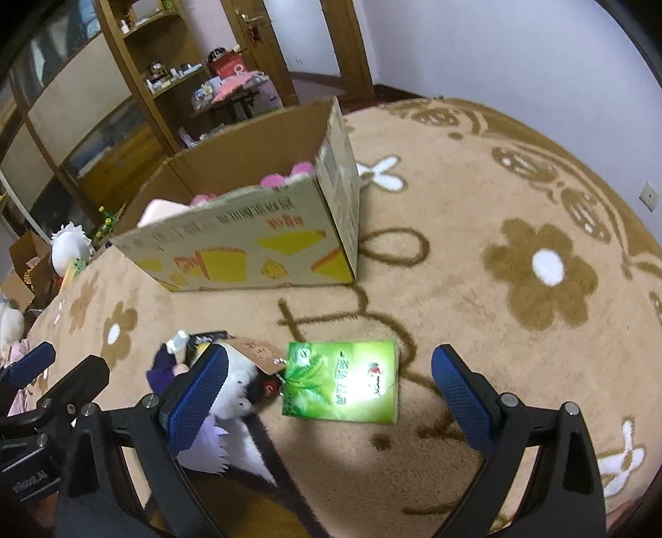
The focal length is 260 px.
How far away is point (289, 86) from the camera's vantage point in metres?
1.491

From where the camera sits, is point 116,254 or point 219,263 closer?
point 219,263

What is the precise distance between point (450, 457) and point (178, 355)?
21.9 centimetres

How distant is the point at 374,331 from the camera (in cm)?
18.7

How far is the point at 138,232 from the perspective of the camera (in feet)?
0.571

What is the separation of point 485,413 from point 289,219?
0.473 feet

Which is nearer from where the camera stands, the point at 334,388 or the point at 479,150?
the point at 334,388

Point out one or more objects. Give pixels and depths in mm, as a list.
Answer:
- green tissue pack (344,381): 146 mm

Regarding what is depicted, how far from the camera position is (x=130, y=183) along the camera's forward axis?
3.587 ft

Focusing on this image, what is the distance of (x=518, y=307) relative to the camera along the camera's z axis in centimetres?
16.3

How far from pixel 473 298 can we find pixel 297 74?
84.77 inches

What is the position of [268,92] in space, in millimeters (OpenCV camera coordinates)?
(-362, -1060, 1182)

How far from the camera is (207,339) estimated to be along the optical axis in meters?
0.199

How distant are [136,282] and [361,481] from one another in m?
0.397

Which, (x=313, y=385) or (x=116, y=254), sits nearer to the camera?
(x=313, y=385)

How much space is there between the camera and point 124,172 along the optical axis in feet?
3.379

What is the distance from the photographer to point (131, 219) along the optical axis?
0.730ft

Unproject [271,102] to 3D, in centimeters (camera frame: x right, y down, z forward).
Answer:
(-35.1, -101.8, 123.6)
